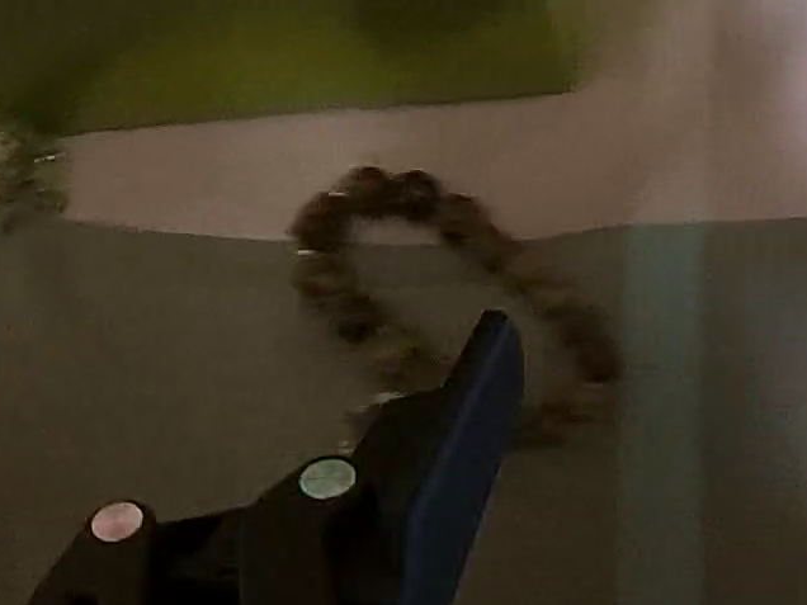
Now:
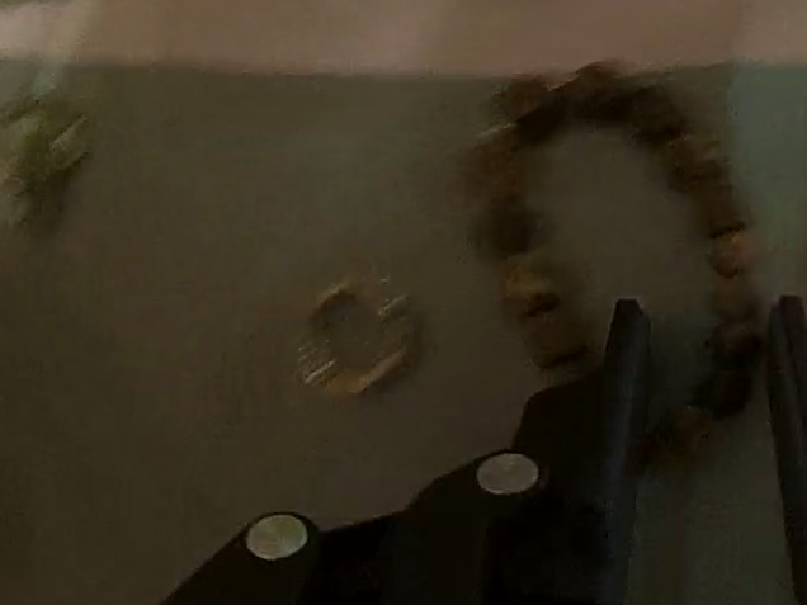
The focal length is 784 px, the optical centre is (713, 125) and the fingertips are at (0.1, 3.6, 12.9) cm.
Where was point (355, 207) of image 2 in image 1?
[284, 370]
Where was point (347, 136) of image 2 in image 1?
[267, 296]
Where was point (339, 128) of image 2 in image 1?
[260, 288]
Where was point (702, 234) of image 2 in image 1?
[585, 381]
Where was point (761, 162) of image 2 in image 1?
[655, 324]
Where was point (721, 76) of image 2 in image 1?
[615, 242]
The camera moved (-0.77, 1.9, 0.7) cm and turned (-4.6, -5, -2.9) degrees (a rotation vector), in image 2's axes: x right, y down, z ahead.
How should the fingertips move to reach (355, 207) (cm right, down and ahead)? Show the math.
Same point in image 1: (284, 370)
Lens distortion: too large to triangulate
Depth: about 14.3 cm
Right of the camera: about -7.1 cm
Down from the camera: about 1.6 cm
From the fingertips = (right, down, depth) - fingertips = (-7.1, 1.6, 14.3) - (0.1, 3.6, 12.9) = (-7.2, -2.0, 1.4) cm
Would closing now pinch that exact spot? no
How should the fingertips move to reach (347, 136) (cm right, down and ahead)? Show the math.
Same point in image 1: (267, 296)
Lens distortion: too large to triangulate
Depth: about 15.0 cm
Right of the camera: about -7.6 cm
Down from the camera: about 0.2 cm
From the fingertips = (right, down, depth) - fingertips = (-7.6, 0.2, 15.0) - (0.1, 3.6, 12.9) = (-7.7, -3.4, 2.1) cm
Would closing now pinch that exact spot? no
